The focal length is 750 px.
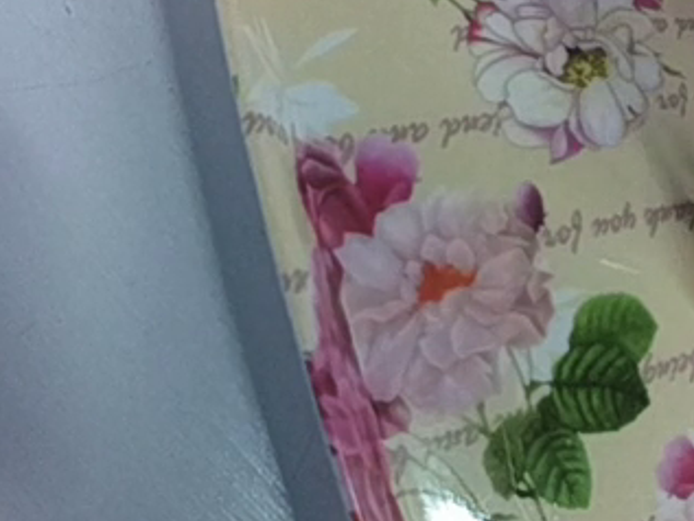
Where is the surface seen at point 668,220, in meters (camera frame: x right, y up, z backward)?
(0.053, 0.007, -0.116)

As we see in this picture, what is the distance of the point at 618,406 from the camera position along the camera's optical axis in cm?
10.8

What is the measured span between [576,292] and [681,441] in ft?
0.102

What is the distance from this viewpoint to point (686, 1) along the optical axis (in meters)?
0.126

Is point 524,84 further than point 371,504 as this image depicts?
Yes

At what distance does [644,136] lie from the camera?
0.386ft

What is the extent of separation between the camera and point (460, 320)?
0.104m

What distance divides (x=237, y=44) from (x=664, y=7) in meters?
0.079

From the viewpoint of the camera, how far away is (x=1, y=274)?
3.61 inches

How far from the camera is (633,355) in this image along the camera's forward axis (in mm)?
110

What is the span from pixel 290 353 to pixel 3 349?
0.039 metres

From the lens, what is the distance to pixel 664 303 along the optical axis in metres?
0.113

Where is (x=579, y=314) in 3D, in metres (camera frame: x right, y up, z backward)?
(0.035, -0.008, -0.109)

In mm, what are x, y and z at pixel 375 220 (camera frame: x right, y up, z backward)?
(4, 6, -104)

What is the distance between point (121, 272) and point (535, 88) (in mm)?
69

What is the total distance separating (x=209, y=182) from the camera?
101 millimetres

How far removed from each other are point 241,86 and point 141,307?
0.107 ft

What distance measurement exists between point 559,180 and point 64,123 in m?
0.074

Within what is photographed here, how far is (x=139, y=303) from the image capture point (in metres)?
0.096
